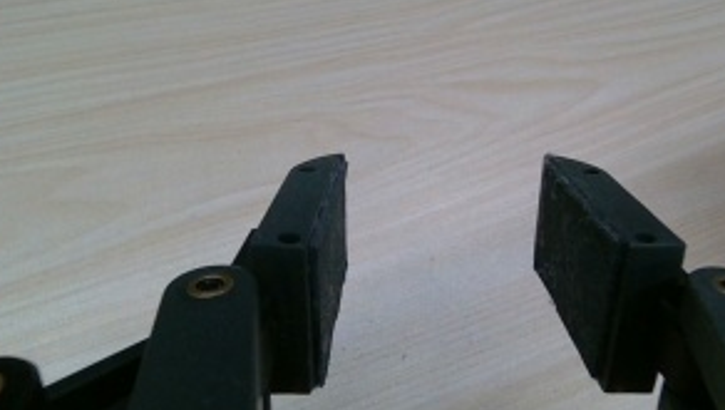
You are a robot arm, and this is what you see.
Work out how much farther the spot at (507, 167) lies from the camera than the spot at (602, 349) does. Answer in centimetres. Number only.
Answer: 12.1
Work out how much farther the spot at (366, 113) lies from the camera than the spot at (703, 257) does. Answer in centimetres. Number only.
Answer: 4.0
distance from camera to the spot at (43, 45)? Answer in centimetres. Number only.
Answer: 24.1
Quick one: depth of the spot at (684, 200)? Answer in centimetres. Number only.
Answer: 19.4
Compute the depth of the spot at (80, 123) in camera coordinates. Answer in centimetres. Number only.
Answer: 21.4
